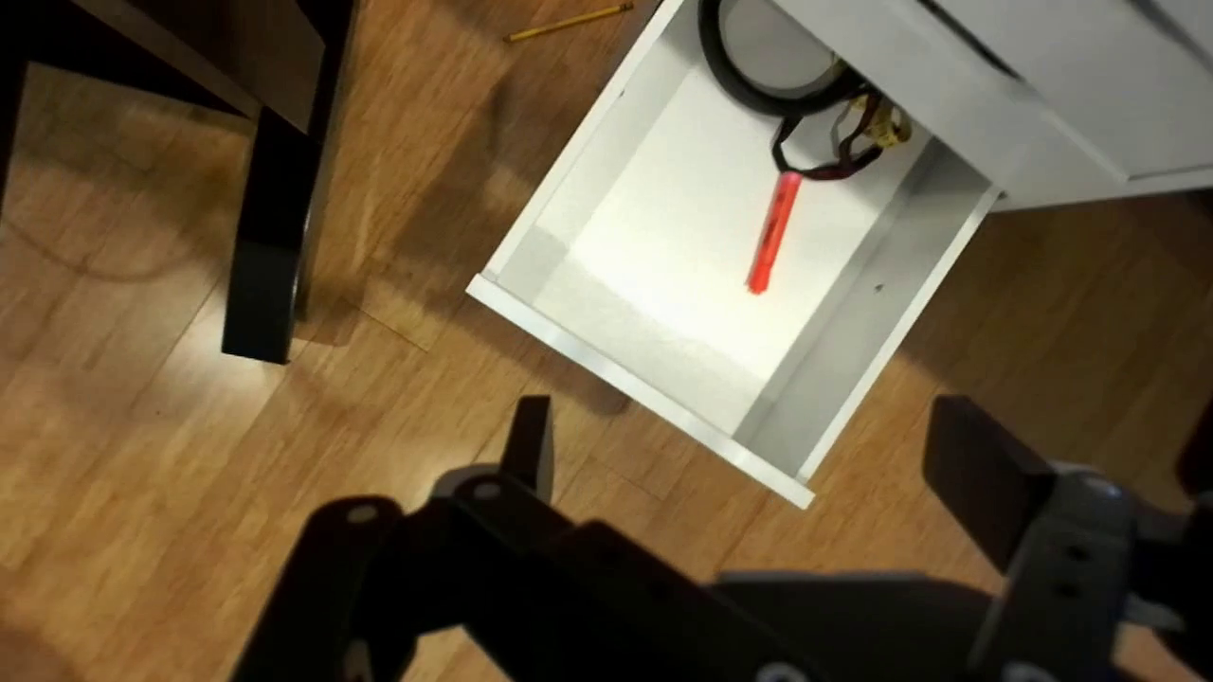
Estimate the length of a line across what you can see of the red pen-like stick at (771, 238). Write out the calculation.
Real span ≈ 12.1 cm
Edges: (754, 292), (792, 172)
Span in pixels = √((792 - 754)² + (292 - 172)²) = 126 px
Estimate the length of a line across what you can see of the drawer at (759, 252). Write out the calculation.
Real span ≈ 31.4 cm
Edges: (575, 133), (898, 342)
Span in pixels = √((898 - 575)² + (342 - 133)²) = 385 px
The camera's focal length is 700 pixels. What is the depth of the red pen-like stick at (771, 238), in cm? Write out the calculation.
Distance = focal length × real span / span in pixels = 700 × 12.1 / 126 = 67.2 cm
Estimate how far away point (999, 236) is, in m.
1.098
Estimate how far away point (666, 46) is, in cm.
64.1
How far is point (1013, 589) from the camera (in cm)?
8.5
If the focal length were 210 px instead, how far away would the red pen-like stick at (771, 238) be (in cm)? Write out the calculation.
Distance = focal length × real span / span in pixels = 210 × 12.1 / 126 = 20.2 cm
